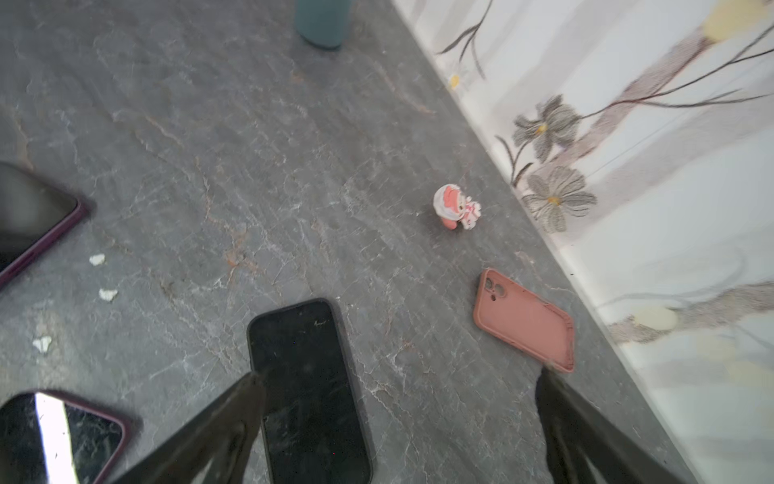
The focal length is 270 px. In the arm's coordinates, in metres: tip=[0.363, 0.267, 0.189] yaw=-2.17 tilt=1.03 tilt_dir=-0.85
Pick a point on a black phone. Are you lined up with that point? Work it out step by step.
Black phone: at (310, 385)
Where the gripper would land if lowered vertically: (319, 393)
Gap right in the picture ≈ -0.009 m
Gap up in the picture ≈ 0.006 m
Picture right, in the arm's axes = (cos(yaw), sin(yaw)) = (cos(-2.17), sin(-2.17)) = (-0.564, -0.826)
Picture up, in the arm's axes = (-sin(yaw), cos(yaw)) = (0.826, -0.564)
Move = gap right × picture right + gap up × picture up = -0.009 × (-0.564, -0.826) + 0.006 × (0.826, -0.564) = (0.010, 0.004) m
Target = tip + move = (0.363, 0.267) + (0.010, 0.004) = (0.373, 0.271) m
Length of the move = √(0.010² + 0.004²) = 0.011 m
Lined up (within 0.02 m)? 0.011 < 0.02, so yes
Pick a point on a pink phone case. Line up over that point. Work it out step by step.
Pink phone case: at (524, 320)
Where the gripper would land if lowered vertically: (319, 393)
Gap right in the picture ≈ 0.248 m
Gap up in the picture ≈ 0.076 m
Picture right, in the arm's axes = (cos(yaw), sin(yaw)) = (cos(-2.17), sin(-2.17)) = (-0.564, -0.826)
Picture up, in the arm's axes = (-sin(yaw), cos(yaw)) = (0.826, -0.564)
Move = gap right × picture right + gap up × picture up = 0.248 × (-0.564, -0.826) + 0.076 × (0.826, -0.564) = (-0.077, -0.248) m
Target = tip + move = (0.363, 0.267) + (-0.077, -0.248) = (0.286, 0.019) m
Length of the move = √((-0.077)² + (-0.248)²) = 0.260 m
Lined up to begin with (within 0.02 m)? 0.260 ≥ 0.02, so no
